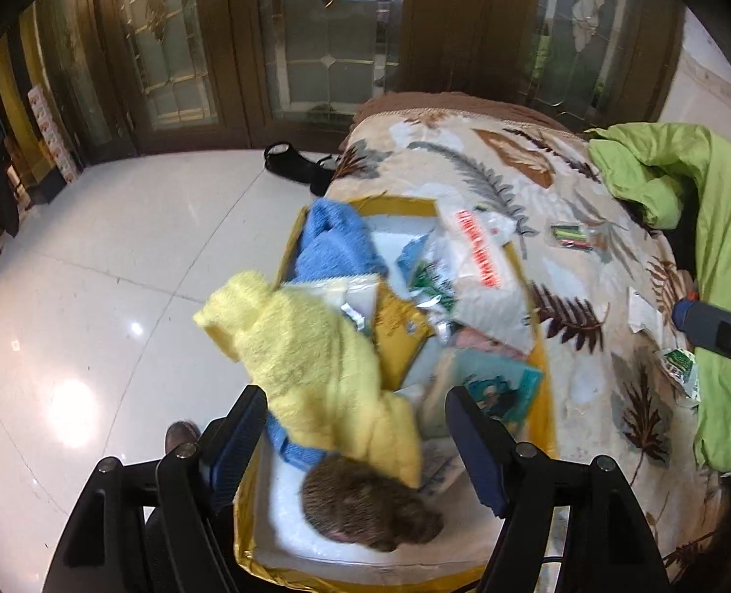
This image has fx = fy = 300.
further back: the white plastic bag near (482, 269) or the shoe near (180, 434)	The shoe
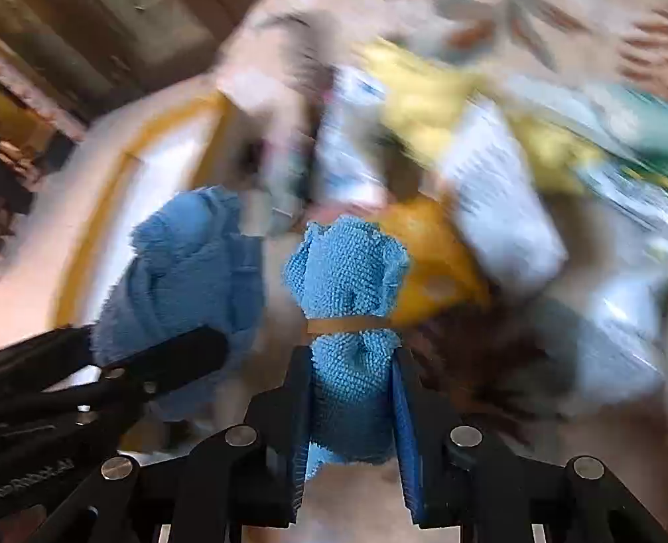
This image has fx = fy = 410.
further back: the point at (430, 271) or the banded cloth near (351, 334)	The point at (430, 271)
